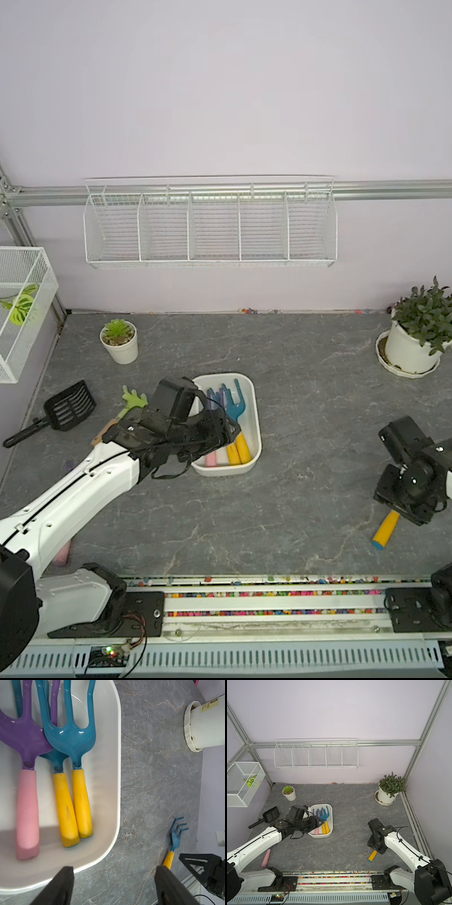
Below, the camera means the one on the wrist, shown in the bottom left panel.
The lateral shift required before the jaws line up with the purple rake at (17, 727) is 4.2 inches to the left.
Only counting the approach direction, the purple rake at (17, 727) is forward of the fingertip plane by 4.1 inches.
